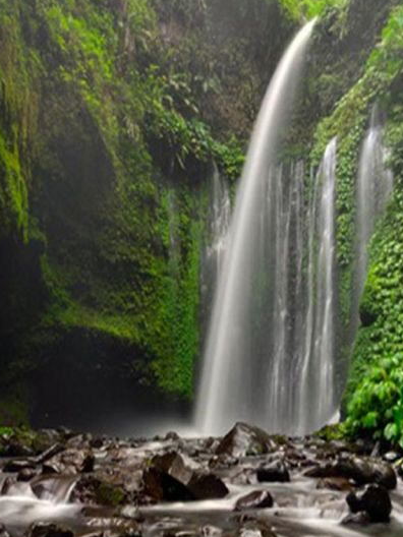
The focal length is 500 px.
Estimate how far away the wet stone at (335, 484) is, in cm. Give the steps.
Opposite edges: (316, 483), (353, 485)
True size ≈ 38.8 cm
Size in pixels = √((353 - 316)² + (485 - 483)²) = 37 px
Distance from the camera = focal length · true size / size in pixels = 500 · 38.8 / 37 = 524.3 cm
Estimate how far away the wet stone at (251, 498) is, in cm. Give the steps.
Opposite edges: (235, 502), (274, 499)
True size ≈ 37.9 cm
Size in pixels = √((274 - 235)² + (502 - 499)²) = 39 px
Distance from the camera = focal length · true size / size in pixels = 500 · 37.9 / 39 = 485.9 cm
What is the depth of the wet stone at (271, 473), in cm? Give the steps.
Opposite edges: (255, 473), (289, 472)
True size ≈ 39.7 cm
Size in pixels = √((289 - 255)² + (473 - 472)²) = 34 px
Distance from the camera = focal length · true size / size in pixels = 500 · 39.7 / 34 = 583.8 cm
